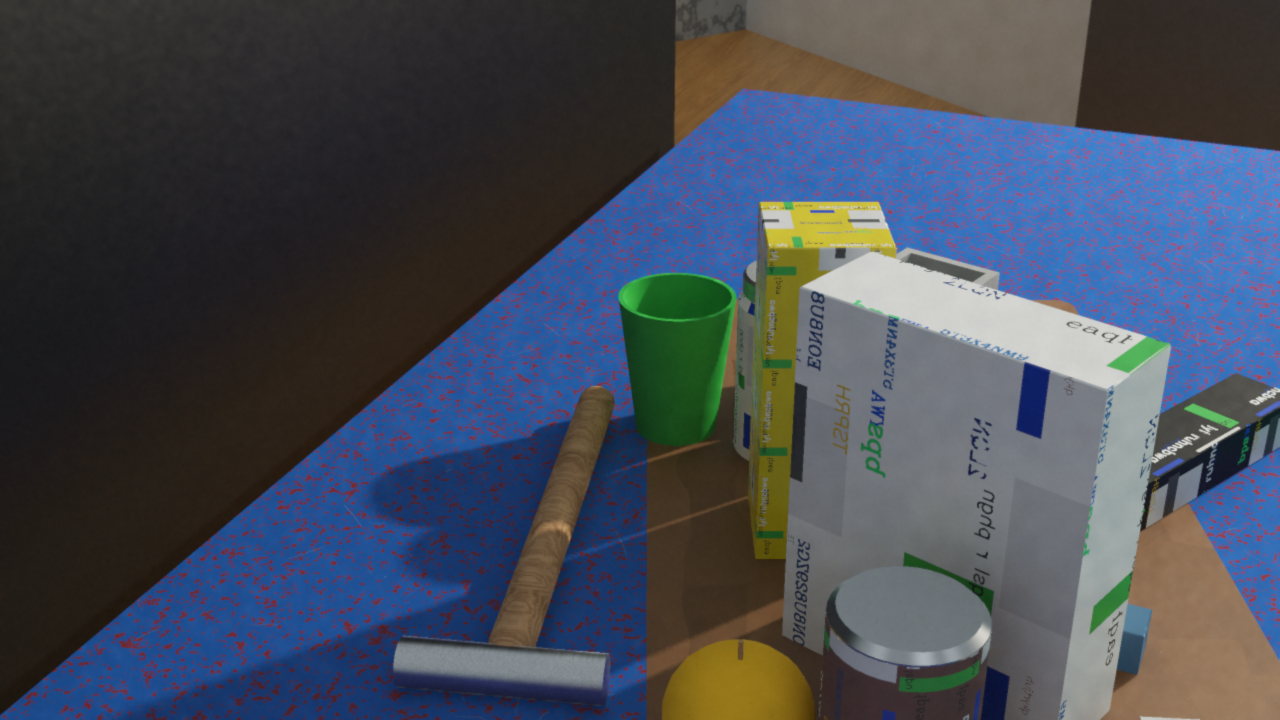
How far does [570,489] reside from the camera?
96.5 centimetres

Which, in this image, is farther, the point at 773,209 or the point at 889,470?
the point at 773,209

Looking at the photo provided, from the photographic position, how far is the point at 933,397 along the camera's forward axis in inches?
29.24

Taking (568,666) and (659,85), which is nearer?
(568,666)

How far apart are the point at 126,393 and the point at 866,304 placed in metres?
0.50

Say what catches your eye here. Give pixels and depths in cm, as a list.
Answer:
- hammer [527, 597]: 86.1 cm

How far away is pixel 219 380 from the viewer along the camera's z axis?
3.584 ft

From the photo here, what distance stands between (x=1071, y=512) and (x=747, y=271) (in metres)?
0.34

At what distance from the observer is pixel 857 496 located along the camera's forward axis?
2.615 ft

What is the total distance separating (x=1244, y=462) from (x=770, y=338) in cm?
36.9

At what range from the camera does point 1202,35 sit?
8.467 feet

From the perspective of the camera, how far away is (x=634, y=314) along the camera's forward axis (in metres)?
1.02

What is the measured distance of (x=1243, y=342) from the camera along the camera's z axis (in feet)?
3.95

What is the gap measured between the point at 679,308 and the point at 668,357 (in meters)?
0.07

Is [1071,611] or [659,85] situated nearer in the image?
[1071,611]

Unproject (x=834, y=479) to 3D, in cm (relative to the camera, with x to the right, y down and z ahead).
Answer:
(10.0, 6.1, 80.4)

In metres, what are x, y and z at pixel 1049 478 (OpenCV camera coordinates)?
(0.186, 0.054, 0.714)

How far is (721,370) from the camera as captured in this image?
1.05 metres
